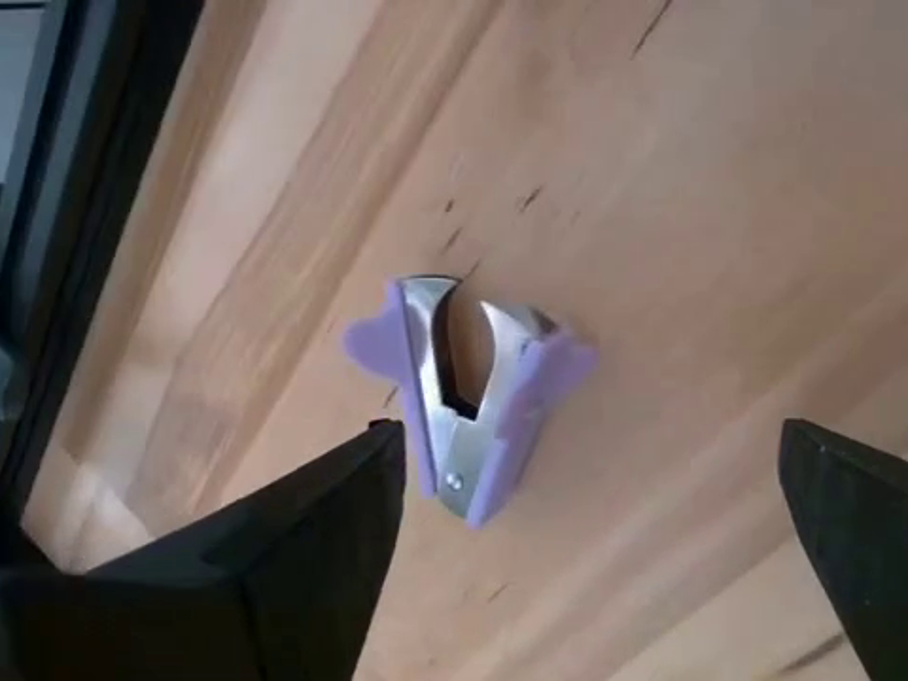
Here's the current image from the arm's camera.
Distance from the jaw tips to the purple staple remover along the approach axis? 18 millimetres
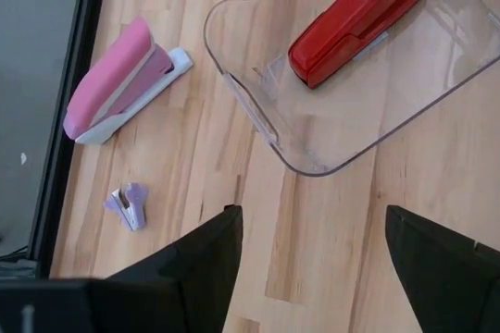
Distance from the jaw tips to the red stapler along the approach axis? 203 millimetres
